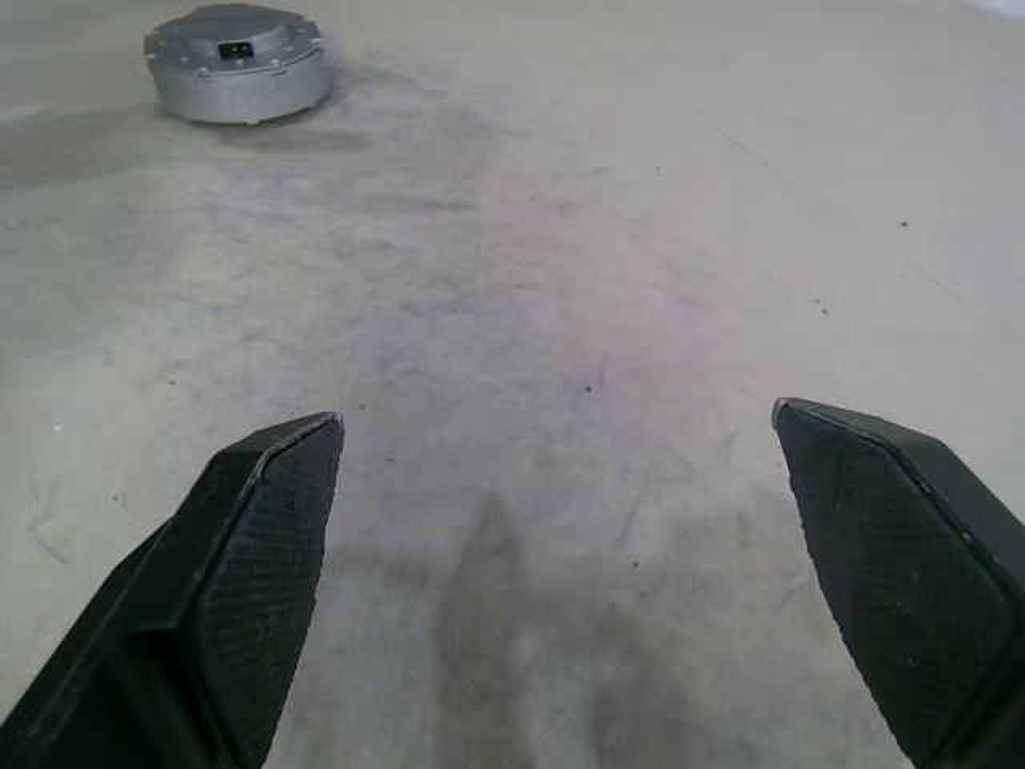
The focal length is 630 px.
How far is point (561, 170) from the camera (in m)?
0.288
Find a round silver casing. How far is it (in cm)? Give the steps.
Position in the image: (237, 63)
Opposite edges: (148, 64), (325, 64)
Size in the image = 325 − 148 = 177 px
Real size ≈ 8.5 cm
Depth = focal length × real size ÷ size in the image = 630 × 8.5 ÷ 177 = 30.3 cm
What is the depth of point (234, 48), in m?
0.303
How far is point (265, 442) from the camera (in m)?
0.081
